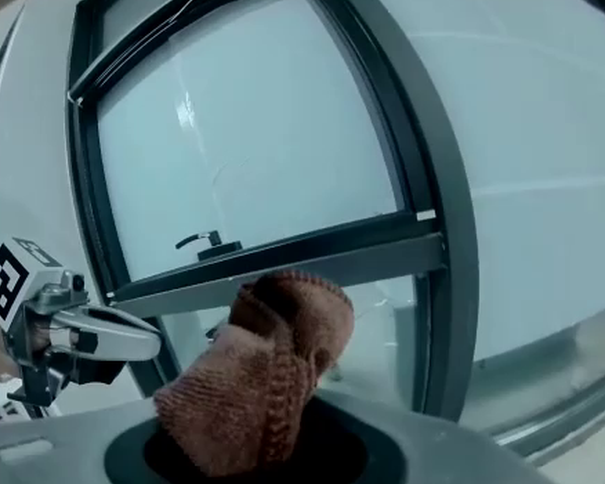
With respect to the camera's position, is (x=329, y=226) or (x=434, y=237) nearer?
(x=434, y=237)

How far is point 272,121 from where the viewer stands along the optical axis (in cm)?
46.9

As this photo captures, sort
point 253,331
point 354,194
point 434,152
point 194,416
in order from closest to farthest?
point 194,416 → point 253,331 → point 434,152 → point 354,194

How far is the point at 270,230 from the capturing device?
0.484 m

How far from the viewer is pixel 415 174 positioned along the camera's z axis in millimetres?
382

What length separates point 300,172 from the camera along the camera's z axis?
470mm

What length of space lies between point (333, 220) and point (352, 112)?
9.71 inches

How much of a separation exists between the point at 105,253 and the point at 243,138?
1.837 feet

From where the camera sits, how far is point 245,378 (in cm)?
6.0

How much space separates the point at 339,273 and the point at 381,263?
0.081 m

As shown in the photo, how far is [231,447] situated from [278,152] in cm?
50.7

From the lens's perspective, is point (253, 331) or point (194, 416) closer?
point (194, 416)

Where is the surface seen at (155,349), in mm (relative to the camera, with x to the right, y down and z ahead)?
(-143, 103, 154)

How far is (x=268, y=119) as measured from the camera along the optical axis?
18.49 inches

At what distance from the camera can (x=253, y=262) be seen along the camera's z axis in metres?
0.420

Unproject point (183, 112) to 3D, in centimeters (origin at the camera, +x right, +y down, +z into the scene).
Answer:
(-31.2, -37.8, 49.2)

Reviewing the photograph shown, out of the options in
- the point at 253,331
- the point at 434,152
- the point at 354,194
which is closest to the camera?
the point at 253,331

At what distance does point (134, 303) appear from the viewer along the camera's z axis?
0.468 m

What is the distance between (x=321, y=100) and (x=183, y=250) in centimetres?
51.2

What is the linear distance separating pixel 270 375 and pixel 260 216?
44.5 centimetres

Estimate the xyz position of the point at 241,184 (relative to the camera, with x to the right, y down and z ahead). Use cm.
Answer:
(-14.2, -14.1, 48.5)

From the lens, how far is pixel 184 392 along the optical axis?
0.054m

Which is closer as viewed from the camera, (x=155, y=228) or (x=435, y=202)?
(x=435, y=202)
